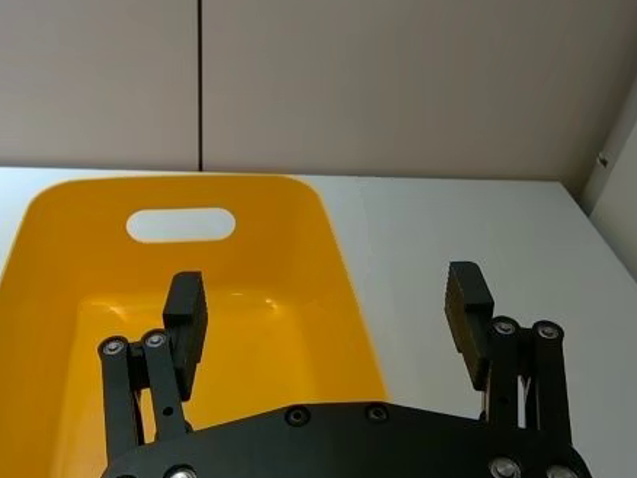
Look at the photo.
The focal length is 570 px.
[INFO] large yellow bin (x, y): (54, 285)
